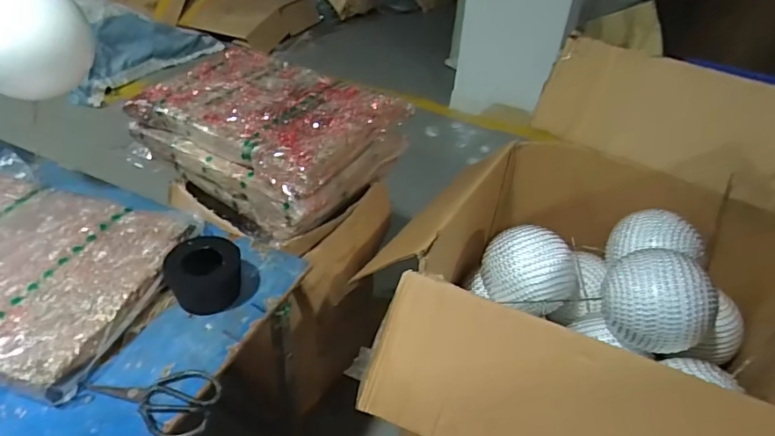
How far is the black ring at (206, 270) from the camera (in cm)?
82.1
